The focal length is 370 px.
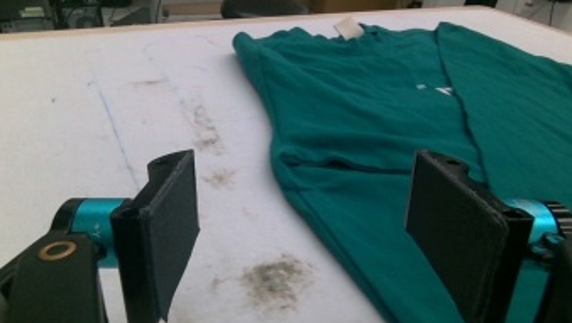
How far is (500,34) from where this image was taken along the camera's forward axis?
21.48 inches

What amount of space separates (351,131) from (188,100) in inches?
4.93

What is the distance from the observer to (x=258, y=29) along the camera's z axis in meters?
0.44

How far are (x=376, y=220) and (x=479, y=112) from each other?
0.18m

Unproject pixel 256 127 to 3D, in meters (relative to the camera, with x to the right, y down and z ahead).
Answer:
(-0.021, -0.024, 0.262)

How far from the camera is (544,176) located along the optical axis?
0.794 ft

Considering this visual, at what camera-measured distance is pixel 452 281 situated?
0.287 ft

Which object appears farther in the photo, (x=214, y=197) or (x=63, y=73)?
(x=63, y=73)

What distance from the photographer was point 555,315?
67mm

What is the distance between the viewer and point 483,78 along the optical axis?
38.0 centimetres

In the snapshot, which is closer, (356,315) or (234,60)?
(356,315)

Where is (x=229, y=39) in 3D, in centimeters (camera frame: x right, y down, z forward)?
(-6.2, -13.1, 39.8)

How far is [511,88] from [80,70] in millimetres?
397

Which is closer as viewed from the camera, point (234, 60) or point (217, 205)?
point (217, 205)

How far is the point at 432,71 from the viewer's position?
0.38 meters

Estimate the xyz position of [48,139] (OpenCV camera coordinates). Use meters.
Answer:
(-0.149, -0.014, 0.222)

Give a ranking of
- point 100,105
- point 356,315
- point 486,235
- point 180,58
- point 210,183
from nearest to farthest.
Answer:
point 486,235
point 356,315
point 210,183
point 100,105
point 180,58

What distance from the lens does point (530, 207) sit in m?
0.08

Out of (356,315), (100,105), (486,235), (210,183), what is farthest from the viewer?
(100,105)

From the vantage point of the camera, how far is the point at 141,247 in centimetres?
7.1

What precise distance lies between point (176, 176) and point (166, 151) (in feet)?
0.48

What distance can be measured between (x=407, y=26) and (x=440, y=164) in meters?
0.48

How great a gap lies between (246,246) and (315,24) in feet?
1.24
